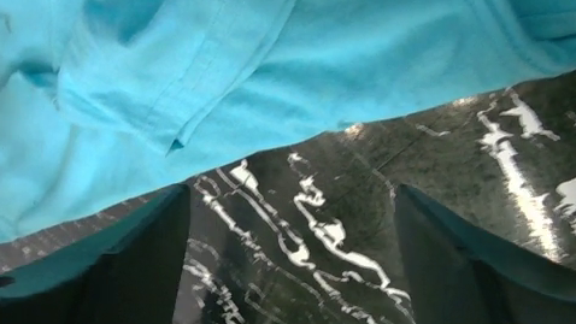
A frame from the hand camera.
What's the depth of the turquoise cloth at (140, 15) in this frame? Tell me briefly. 19.0 cm or so.
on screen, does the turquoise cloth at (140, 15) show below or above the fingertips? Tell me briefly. In the picture, the turquoise cloth at (140, 15) is above the fingertips.
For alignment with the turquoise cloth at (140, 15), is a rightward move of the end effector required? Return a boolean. False
